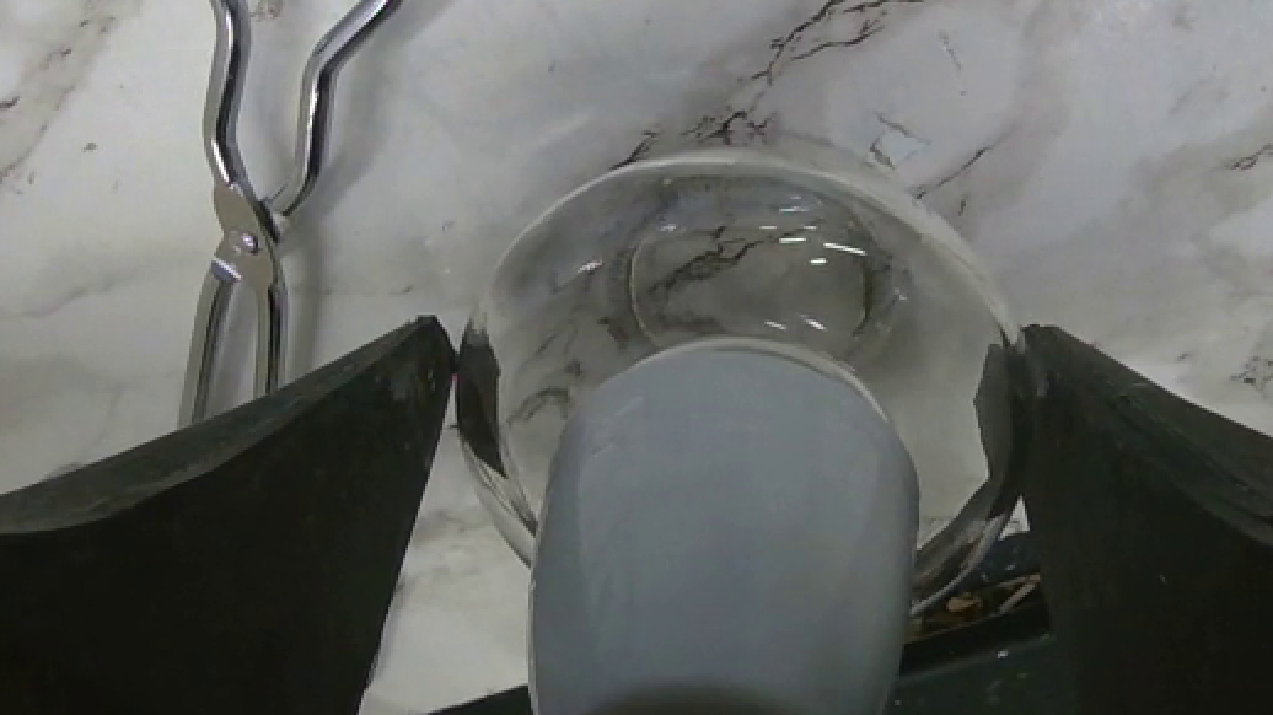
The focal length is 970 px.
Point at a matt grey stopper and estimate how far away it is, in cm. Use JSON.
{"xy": [723, 590], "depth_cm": 8.8}
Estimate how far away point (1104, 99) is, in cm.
15.6
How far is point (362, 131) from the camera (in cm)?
16.4
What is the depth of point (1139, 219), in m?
0.16
